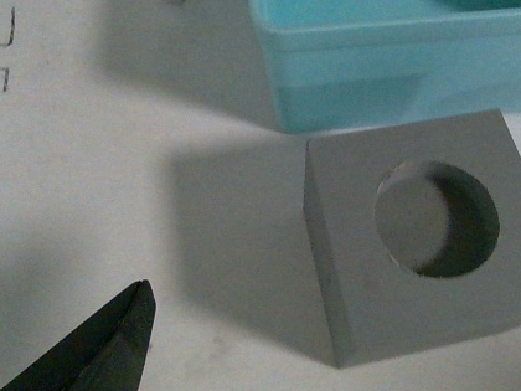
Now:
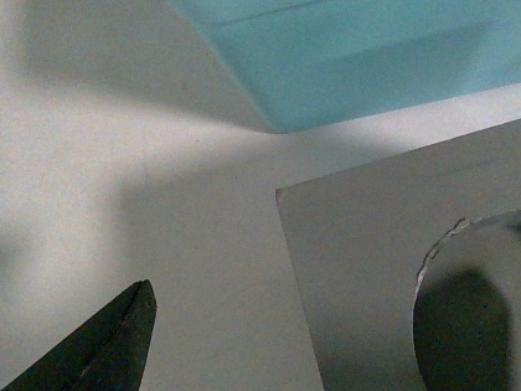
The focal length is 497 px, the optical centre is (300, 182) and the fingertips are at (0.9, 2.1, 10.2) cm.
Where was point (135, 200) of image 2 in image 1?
[183, 165]
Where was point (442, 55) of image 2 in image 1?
[398, 90]
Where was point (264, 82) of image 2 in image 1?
[293, 93]
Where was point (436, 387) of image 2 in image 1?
[383, 238]
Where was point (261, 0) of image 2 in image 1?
[310, 43]
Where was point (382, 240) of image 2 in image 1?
[362, 167]
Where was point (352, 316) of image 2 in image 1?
[345, 200]
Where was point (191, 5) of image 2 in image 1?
[276, 40]
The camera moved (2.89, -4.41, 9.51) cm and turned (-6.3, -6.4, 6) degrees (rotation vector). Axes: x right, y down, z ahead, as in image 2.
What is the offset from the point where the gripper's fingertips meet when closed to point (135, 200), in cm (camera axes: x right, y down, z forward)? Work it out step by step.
Match in image 1: (183, 165)
Lens distortion: small
Corrected for the turn = (183, 165) rotated by (6.3, 6.4, -6) degrees = (236, 120)
Disparity in x = 236 - 135 = 101 px
Pixels from centre = 236 - 300 = -64 px
Depth = (focal length × move right - pixels from centre × move ahead) / disparity = (497 × 2.89 - (-64) × 9.51) / 101 = (1436.33 - (-608.64)) / 101 = 2044.97 / 101 = 20.2 cm
Right of the camera = (x - centre x) × depth / focal length = (135 - 300) × 20.2 / 497 = -6.7 cm
Down from the camera = (y - centre y) × depth / focal length = (200 - 182) × 20.2 / 497 = 0.7 cm
Offset = (right, down, depth) - fingertips = (-6.7, 0.7, 20.2) - (0.9, 2.1, 10.2) = (-7.6, -1.4, 10.0) cm
Between the fingers? no
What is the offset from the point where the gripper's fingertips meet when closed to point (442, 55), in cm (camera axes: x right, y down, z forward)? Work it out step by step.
Match in image 1: (398, 90)
Lens distortion: small
Corrected for the turn = (398, 90) rotated by (6.3, 6.4, -6) degrees = (447, 15)
Disparity in y = 15 - 55 = -40 px
Pixels from centre = 15 - 182 = -167 px
Depth = (focal length × move down - pixels from centre × move ahead) / disparity = (497 × (-4.41) - (-167) × 9.51) / (-40) = (-2191.77 - (-1588.17)) / (-40) = -603.6 / (-40) = 15.1 cm
Right of the camera = (x - centre x) × depth / focal length = (442 - 300) × 15.1 / 497 = 4.3 cm
Down from the camera = (y - centre y) × depth / focal length = (55 - 182) × 15.1 / 497 = -3.9 cm
Offset = (right, down, depth) - fingertips = (4.3, -3.9, 15.1) - (0.9, 2.1, 10.2) = (3.4, -6.0, 4.9) cm
Between the fingers? no
